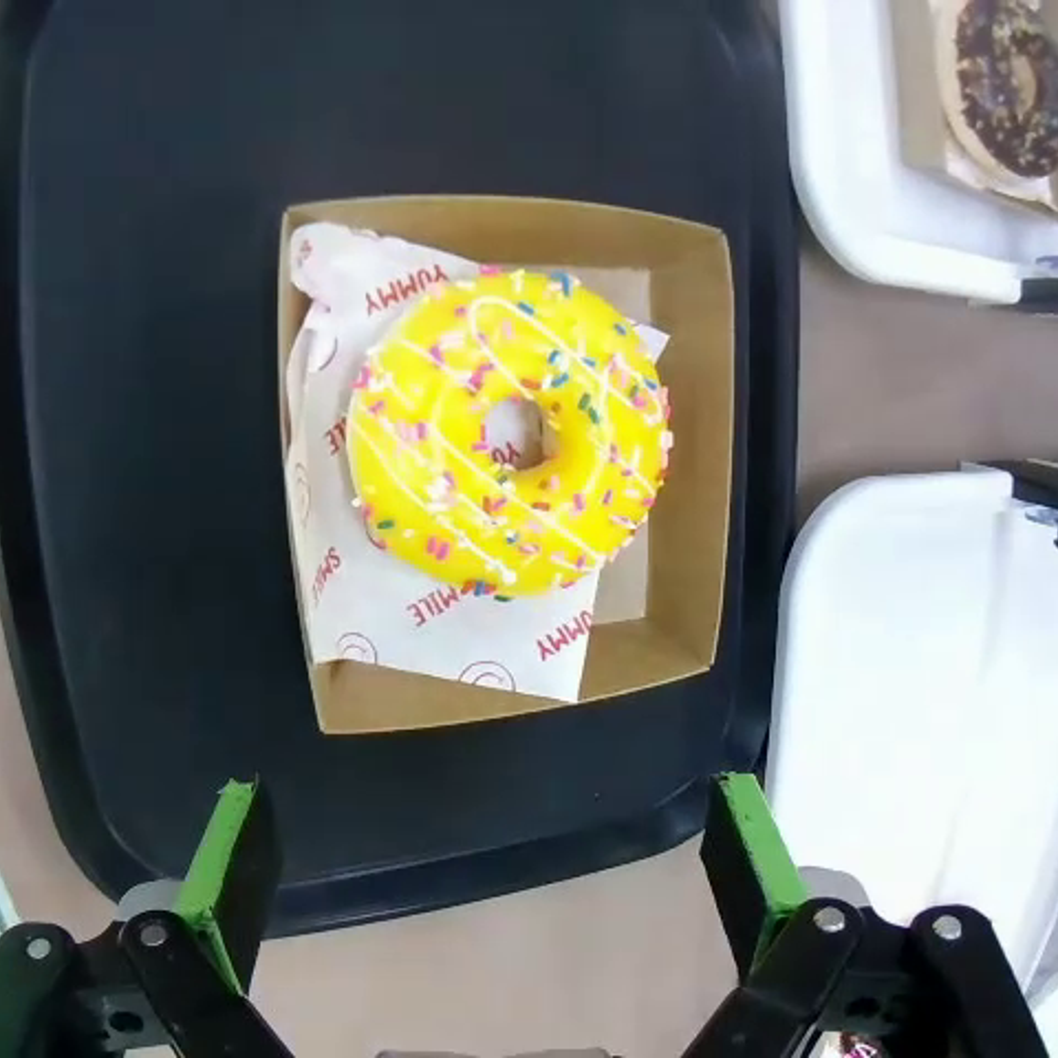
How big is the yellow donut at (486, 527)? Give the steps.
Real span ≈ 9.1 cm
Opposite edges: (393, 552), (625, 320)
Span in pixels = √((625 − 393)² + (552 − 320)²) = 328 px
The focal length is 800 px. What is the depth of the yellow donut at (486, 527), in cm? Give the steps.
Depth = focal length × real span ÷ span in pixels = 800 × 9.1 ÷ 328 = 22.2 cm
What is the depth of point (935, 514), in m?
0.303
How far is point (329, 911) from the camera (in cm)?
25.7
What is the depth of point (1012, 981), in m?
0.074
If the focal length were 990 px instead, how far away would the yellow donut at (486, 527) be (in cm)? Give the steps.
Depth = focal length × real span ÷ span in pixels = 990 × 9.1 ÷ 328 = 27.5 cm
